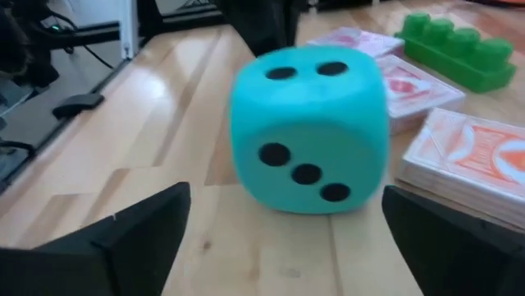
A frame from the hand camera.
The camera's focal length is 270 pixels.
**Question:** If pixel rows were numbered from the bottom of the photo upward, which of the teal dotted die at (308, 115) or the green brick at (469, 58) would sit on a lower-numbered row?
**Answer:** the teal dotted die

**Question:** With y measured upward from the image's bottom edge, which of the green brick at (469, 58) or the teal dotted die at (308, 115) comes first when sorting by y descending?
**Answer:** the green brick

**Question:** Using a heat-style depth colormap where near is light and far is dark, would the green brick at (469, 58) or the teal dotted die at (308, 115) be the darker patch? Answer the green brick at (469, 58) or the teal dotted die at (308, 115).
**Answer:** the green brick

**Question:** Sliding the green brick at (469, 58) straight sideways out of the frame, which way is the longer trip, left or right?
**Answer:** left

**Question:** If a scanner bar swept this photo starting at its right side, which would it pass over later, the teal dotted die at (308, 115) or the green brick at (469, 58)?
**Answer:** the teal dotted die

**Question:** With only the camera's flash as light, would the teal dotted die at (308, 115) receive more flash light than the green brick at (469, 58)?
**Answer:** yes

